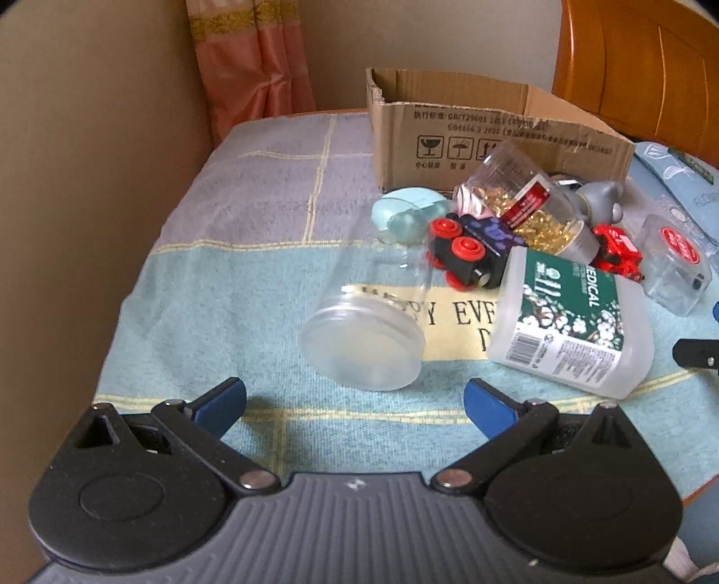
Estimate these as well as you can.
### how far apart the surface at (485, 133) and the surface at (267, 406)
Give it in centimetres. Answer in JSON.
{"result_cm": 23.9}

### the depth at the surface at (315, 189) in centimetres? Answer in JSON.
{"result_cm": 28.0}

### Using depth, how far is the surface at (217, 364) from the surface at (311, 421) in centimetres? Answer in JSON.
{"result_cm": 6.1}

